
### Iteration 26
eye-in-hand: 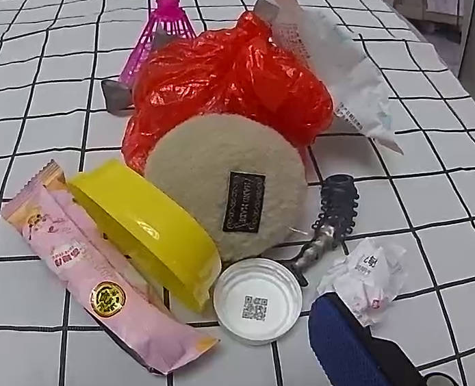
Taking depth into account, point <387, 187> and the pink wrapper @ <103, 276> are 6.8 in apart.
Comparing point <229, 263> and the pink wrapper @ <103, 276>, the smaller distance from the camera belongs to the pink wrapper @ <103, 276>.

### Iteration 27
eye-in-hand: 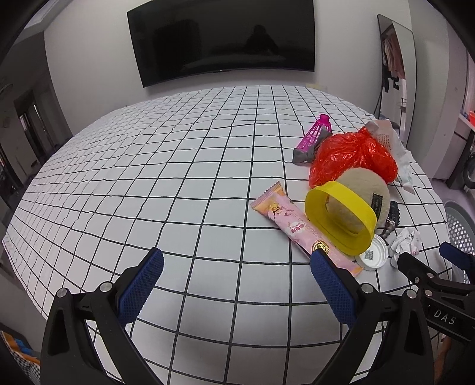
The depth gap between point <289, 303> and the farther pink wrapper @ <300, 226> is 1.0 in.
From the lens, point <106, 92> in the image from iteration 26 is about 10.2 in away.
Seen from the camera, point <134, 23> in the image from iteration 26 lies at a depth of 13.8 in.
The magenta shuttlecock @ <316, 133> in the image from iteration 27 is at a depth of 9.1 in.
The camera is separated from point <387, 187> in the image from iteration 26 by 9.8 in.
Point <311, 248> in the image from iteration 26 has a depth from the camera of 8.0 in.
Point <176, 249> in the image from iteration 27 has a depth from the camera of 6.9 in.
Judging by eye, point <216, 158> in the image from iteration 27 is 11.0 in from the camera.
